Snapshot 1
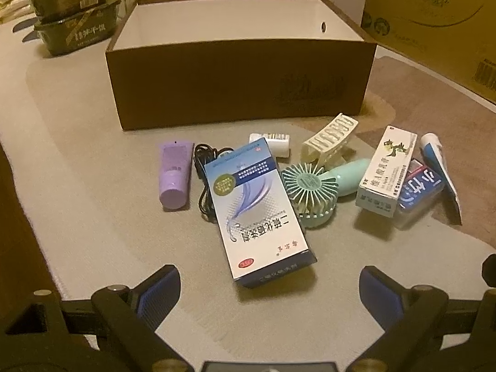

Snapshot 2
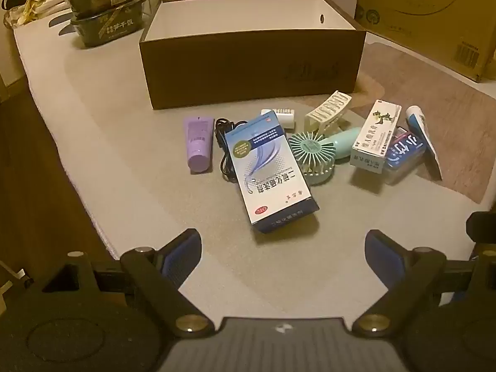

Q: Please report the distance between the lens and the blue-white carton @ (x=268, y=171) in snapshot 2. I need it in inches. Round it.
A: It's about 12 in away.
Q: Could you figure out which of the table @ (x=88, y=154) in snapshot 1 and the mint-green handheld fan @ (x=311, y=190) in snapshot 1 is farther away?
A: The table is the farther one.
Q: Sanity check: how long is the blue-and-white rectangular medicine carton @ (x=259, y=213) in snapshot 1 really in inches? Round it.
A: It measures roughly 5 in.
